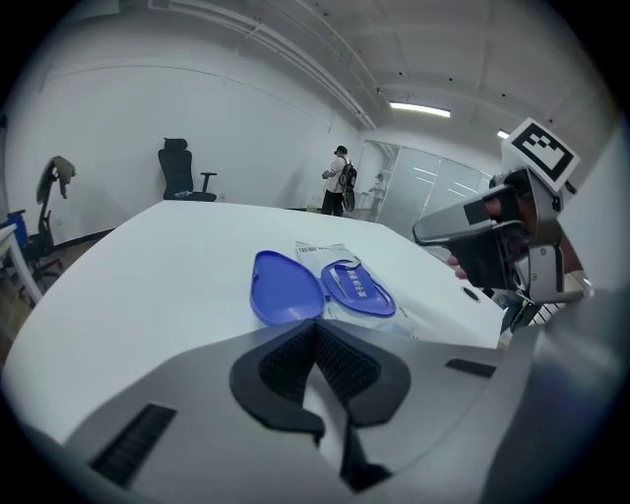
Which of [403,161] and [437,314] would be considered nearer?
[437,314]

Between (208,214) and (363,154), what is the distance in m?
4.790

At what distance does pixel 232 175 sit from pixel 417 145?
4.184 metres

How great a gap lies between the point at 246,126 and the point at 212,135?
53.7cm

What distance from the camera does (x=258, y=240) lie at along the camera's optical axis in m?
0.270

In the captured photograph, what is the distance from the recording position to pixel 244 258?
21.2cm

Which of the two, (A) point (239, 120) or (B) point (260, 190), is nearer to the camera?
(A) point (239, 120)

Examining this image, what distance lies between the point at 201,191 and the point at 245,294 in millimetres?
2384

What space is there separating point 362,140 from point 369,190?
5.019 ft

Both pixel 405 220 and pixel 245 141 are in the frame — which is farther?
pixel 405 220

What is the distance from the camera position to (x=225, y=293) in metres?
0.145

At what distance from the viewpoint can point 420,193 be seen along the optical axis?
3.108m

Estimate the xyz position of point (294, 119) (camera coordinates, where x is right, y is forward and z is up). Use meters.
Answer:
(-0.327, 2.191, 2.360)

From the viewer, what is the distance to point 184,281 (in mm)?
138

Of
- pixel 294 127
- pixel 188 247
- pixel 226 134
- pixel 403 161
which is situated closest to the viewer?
pixel 188 247

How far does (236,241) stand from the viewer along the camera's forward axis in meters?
0.246

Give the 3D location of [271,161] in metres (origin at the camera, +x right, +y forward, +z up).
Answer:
(-0.734, 2.358, 1.542)

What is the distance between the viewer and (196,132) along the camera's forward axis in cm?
130.5

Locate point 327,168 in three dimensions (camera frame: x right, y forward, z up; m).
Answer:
(0.364, 3.474, 2.029)

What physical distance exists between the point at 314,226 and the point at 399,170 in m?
4.135

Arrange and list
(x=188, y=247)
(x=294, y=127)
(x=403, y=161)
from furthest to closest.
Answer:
(x=403, y=161)
(x=294, y=127)
(x=188, y=247)

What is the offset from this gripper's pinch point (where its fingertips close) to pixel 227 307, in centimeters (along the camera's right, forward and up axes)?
(-9.3, 2.2, -0.5)

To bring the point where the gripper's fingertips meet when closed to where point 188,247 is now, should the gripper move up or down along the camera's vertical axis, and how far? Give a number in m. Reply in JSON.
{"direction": "up", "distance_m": 0.056}

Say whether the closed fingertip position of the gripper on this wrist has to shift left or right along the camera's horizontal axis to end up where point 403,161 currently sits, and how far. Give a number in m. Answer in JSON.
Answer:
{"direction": "right", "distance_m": 2.306}

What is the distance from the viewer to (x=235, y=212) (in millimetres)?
381

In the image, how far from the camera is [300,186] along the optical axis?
3163 millimetres

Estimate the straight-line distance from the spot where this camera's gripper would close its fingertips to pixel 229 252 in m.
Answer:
0.178
